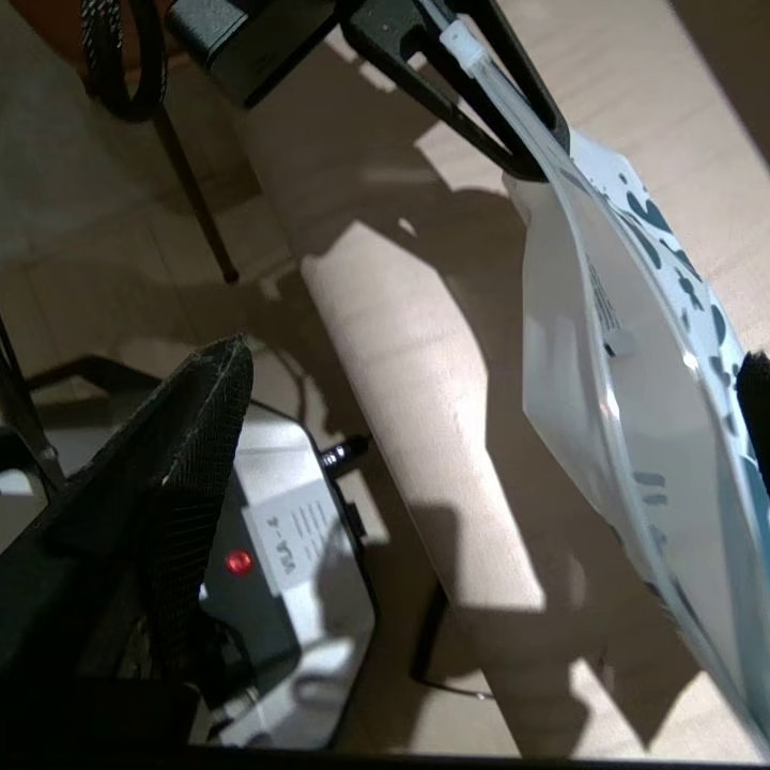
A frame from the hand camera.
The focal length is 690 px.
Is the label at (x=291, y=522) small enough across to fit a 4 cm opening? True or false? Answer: False
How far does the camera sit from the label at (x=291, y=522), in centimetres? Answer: Around 77.2 cm
